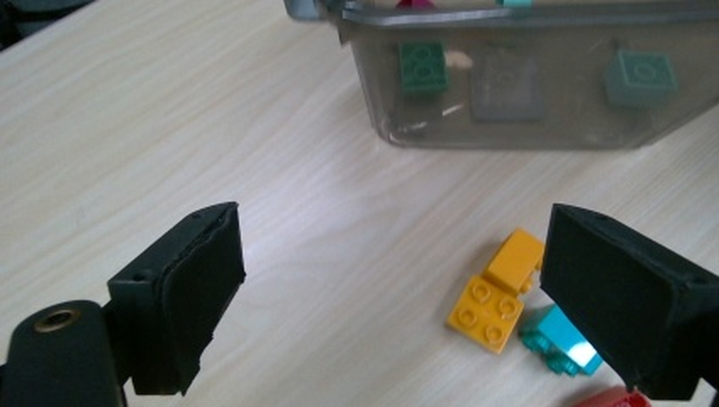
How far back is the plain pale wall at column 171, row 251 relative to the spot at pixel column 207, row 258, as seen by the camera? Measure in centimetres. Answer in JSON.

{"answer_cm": null}

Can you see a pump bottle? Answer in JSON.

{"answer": false}

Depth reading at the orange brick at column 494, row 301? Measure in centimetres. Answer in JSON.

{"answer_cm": 20.4}

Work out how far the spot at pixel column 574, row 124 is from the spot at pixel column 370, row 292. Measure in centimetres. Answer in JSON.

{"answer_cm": 15.9}

